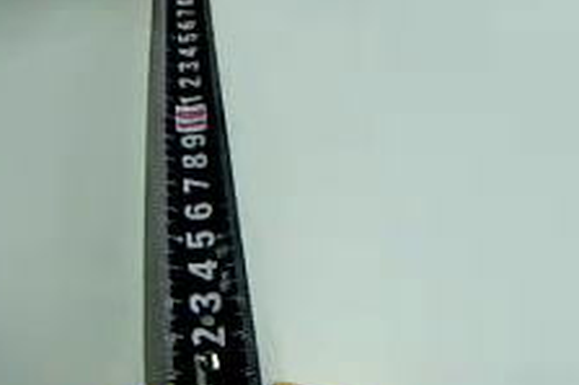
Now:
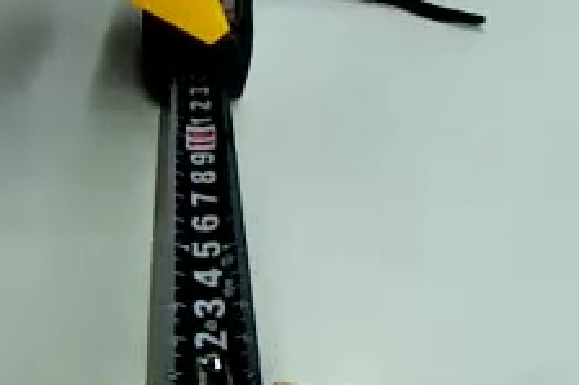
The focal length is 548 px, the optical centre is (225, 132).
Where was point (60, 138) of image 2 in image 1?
out of view
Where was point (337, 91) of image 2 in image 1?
out of view
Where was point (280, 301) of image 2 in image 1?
[234, 70]
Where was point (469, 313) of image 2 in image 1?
[374, 85]
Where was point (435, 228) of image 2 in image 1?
[352, 37]
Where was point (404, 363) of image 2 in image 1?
[323, 108]
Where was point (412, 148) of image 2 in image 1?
out of view
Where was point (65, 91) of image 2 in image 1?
out of view
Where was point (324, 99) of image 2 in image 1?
out of view
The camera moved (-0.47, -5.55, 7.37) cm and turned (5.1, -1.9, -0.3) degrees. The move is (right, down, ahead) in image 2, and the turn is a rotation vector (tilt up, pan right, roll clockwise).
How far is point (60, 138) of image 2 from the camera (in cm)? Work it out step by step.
Same point in image 1: out of view, so can't triangulate
Depth by eye ≈ 21.1 cm
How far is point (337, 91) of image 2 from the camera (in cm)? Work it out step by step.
Same point in image 1: out of view, so can't triangulate
Depth by eye ≈ 24.1 cm
